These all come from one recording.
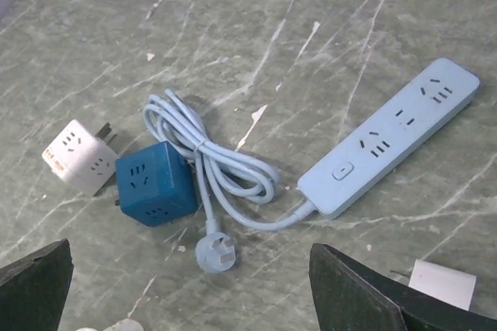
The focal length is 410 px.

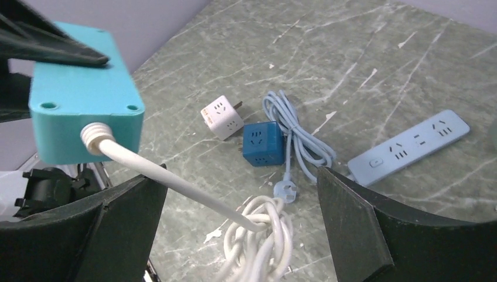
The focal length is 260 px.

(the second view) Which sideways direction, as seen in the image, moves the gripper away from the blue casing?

right

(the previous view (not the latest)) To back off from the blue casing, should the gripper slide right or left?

right

